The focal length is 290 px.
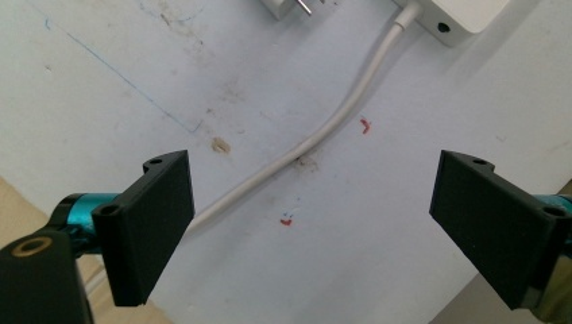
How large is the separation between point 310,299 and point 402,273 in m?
0.076

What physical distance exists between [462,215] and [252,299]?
19.6 cm

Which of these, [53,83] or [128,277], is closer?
[128,277]

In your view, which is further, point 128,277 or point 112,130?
point 112,130

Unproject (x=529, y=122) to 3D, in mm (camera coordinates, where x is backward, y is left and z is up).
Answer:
(-216, -181, 30)

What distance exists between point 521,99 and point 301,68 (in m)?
0.164

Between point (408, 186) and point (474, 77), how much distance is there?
0.308 ft

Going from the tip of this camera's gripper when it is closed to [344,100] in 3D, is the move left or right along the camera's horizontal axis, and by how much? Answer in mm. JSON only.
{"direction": "right", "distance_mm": 35}

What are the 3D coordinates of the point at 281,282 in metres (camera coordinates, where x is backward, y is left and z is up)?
(-0.237, 0.004, -0.098)

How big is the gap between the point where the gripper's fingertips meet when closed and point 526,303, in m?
0.070

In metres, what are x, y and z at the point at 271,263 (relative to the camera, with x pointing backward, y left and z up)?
(-0.236, 0.012, -0.082)

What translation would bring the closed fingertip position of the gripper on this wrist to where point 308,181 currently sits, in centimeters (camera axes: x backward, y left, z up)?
(-11.5, -0.8, -0.8)

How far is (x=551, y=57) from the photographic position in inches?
8.32

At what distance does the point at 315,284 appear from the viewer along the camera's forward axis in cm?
23.6

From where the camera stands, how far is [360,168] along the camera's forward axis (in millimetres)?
226

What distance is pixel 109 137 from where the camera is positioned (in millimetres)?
235

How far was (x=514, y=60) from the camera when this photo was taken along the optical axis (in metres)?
0.213

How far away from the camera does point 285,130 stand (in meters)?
0.227

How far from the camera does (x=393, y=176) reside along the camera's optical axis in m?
0.225

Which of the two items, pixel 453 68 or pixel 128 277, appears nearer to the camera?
pixel 128 277

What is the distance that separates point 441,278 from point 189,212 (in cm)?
21.6

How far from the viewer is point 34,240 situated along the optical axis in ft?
0.207

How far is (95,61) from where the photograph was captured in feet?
0.756

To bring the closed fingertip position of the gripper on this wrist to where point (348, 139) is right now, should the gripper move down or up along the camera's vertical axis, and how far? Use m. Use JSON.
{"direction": "up", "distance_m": 0.025}

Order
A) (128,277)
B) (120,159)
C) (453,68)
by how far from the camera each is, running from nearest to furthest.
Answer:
(128,277)
(453,68)
(120,159)

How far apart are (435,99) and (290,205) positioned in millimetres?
136

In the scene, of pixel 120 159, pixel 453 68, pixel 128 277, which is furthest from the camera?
pixel 120 159
